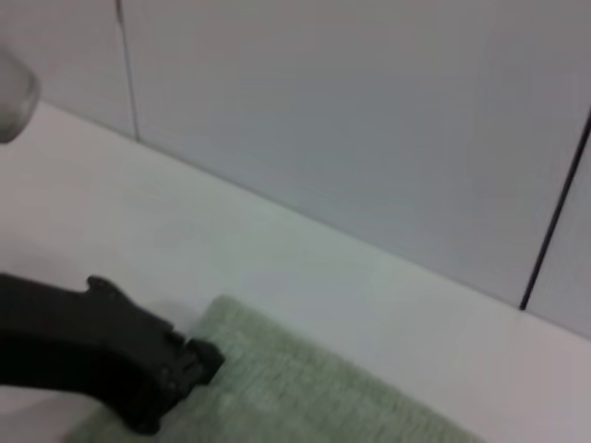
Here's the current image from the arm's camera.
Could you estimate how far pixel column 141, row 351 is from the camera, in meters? Approximately 0.249 metres.
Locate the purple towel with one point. The camera can't see the purple towel from here.
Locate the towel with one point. column 304, row 389
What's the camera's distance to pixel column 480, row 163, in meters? I'd estimate 0.348 metres.
